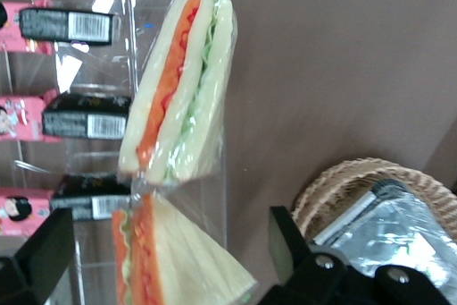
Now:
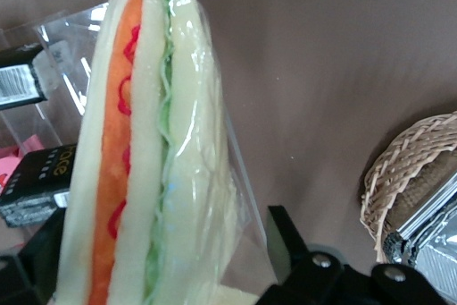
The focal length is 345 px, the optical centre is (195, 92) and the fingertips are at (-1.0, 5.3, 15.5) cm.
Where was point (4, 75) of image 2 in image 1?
[91, 20]
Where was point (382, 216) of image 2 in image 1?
[303, 229]
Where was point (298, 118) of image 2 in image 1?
[257, 137]
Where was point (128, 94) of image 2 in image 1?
[186, 38]
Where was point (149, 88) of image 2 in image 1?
[199, 37]
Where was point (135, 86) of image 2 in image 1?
[191, 35]
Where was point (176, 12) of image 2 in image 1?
[221, 6]
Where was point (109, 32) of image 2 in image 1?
[179, 7]
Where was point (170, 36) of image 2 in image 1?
[216, 16]
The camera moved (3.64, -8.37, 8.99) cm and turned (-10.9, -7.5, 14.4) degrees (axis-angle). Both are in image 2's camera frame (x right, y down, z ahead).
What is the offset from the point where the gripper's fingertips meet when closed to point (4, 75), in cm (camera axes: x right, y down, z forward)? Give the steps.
In image 1: (91, 20)
Lens distortion: small
Corrected for the turn = (91, 20) rotated by (10.9, 7.5, -14.4) degrees = (111, -24)
Shift in x = 111 - 4 = 107 px
Pixels from centre = 111 - 195 = -84 px
Depth = (focal length * move right - pixels from centre * move ahead) / shift = (345 * 3.64 - (-84) * 8.99) / 107 = (1255.8 - (-755.16)) / 107 = 2010.96 / 107 = 18.8 cm
Right of the camera = (x - centre x) * depth / focal length = (4 - 195) * 18.8 / 345 = -10.4 cm
Down from the camera = (y - centre y) * depth / focal length = (75 - 92) * 18.8 / 345 = -0.9 cm
From the fingertips = (right, down, depth) - fingertips = (-10.4, -0.9, 18.8) - (-1.0, 5.3, 15.5) = (-9.4, -6.2, 3.3) cm
Between the fingers? no
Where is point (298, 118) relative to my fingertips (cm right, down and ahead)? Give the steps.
In image 1: (257, 137)
Lens distortion: small
Corrected for the turn = (257, 137) rotated by (10.9, 7.5, -14.4) degrees = (306, 49)
Shift in y = 49 - 118 = -69 px
Pixels from centre = 49 - 92 = -43 px
Depth = (focal length * move down - pixels from centre * move ahead) / shift = (345 * (-8.37) - (-43) * 8.99) / (-69) = (-2887.65 - (-386.57)) / (-69) = -2501.08 / (-69) = 36.2 cm
Right of the camera = (x - centre x) * depth / focal length = (298 - 195) * 36.2 / 345 = 10.8 cm
Down from the camera = (y - centre y) * depth / focal length = (118 - 92) * 36.2 / 345 = 2.7 cm
From the fingertips = (right, down, depth) - fingertips = (10.8, 2.7, 36.2) - (-1.0, 5.3, 15.5) = (11.8, -2.6, 20.7) cm
Between the fingers? no
